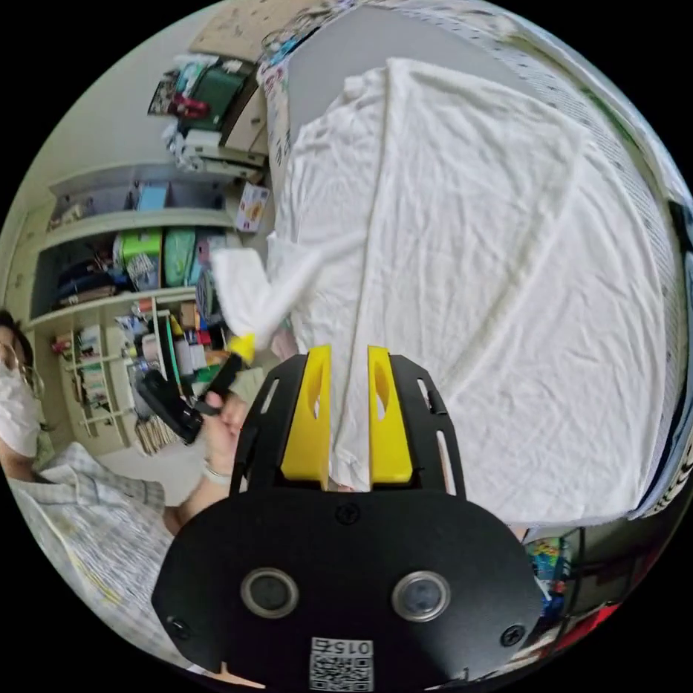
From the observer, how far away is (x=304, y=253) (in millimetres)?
317

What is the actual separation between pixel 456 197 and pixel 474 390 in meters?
0.190

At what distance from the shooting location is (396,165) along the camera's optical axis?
0.618 feet

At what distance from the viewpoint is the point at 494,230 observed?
0.143 meters

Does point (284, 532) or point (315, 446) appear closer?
point (284, 532)

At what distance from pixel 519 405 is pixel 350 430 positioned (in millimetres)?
239

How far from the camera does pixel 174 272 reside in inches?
51.82

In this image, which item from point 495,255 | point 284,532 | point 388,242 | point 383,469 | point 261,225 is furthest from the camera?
point 261,225

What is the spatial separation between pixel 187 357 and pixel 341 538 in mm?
2034

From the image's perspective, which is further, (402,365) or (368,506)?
(402,365)

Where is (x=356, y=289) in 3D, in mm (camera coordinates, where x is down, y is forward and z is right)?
(-72, 259, 13)

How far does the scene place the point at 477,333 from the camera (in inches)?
6.79

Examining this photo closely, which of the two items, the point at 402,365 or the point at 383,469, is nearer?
the point at 383,469

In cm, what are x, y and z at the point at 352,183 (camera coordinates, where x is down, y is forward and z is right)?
(-21.9, 23.6, 0.6)

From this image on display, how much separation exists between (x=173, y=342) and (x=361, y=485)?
6.029 ft

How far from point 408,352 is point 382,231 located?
5.54 inches

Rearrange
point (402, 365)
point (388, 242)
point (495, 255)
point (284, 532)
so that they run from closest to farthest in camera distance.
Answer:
1. point (284, 532)
2. point (402, 365)
3. point (495, 255)
4. point (388, 242)

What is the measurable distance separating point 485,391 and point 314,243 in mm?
298

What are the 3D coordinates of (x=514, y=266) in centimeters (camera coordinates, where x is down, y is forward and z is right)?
(-7.1, 13.9, 14.4)

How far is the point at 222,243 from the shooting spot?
5.137 feet

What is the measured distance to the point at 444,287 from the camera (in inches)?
7.39

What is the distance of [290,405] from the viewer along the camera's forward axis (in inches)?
3.22

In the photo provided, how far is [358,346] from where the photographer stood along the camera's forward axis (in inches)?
10.76
